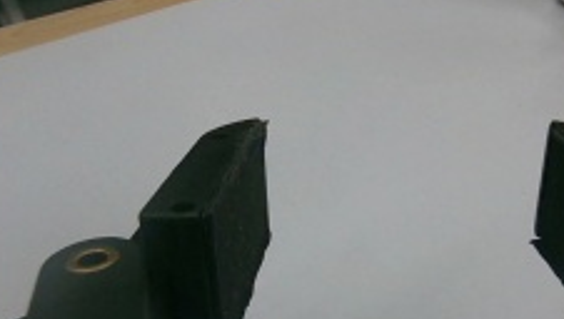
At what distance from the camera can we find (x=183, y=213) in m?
0.08

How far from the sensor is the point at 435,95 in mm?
329

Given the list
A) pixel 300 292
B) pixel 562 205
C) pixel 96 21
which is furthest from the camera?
pixel 96 21

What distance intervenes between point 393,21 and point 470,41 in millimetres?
60

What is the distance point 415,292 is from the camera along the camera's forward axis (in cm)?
22.0

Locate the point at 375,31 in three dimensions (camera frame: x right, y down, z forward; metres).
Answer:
(0.069, -0.093, 0.391)

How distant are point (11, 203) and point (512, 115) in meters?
0.27

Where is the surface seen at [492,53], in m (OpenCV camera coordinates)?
(0.147, -0.075, 0.364)

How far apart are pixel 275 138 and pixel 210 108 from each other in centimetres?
4.7

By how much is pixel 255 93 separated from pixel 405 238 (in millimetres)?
140

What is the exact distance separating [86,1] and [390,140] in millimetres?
1759

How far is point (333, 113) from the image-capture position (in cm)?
31.8

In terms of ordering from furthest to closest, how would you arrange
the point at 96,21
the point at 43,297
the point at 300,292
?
1. the point at 96,21
2. the point at 300,292
3. the point at 43,297

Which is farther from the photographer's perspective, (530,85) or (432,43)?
(432,43)

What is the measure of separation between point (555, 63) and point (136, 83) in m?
0.28

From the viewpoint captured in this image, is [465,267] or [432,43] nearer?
[465,267]

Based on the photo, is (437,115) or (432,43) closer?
(437,115)

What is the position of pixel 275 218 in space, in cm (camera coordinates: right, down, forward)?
(-0.2, 2.8, 25.8)

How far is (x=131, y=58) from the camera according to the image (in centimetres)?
37.1

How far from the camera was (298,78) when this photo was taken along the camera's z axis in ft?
1.14

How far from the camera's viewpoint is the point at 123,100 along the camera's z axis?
1.098ft

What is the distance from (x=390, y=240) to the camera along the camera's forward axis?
243 mm

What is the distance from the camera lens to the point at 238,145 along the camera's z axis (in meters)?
0.10
